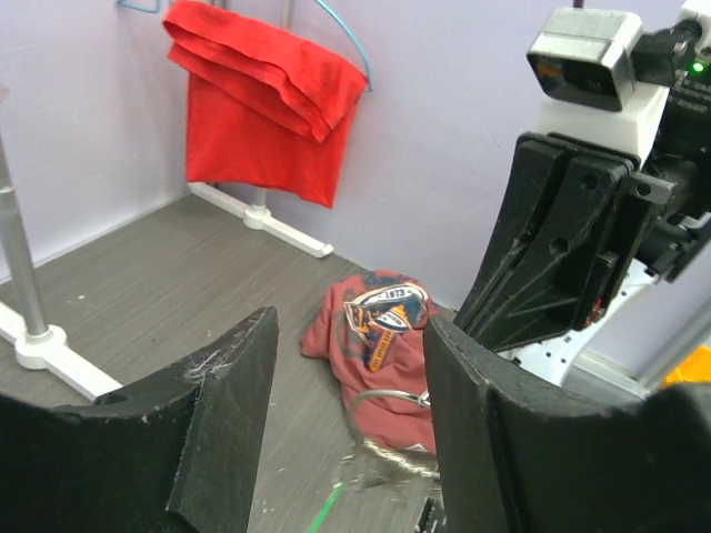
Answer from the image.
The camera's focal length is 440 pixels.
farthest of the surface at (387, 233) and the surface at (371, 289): the surface at (387, 233)
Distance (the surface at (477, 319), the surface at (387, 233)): 689 millimetres
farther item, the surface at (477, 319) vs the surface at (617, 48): the surface at (477, 319)
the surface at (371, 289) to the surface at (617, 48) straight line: 592 millimetres
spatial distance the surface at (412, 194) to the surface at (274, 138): 281 millimetres
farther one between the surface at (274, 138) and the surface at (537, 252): the surface at (274, 138)
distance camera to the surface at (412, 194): 838 millimetres
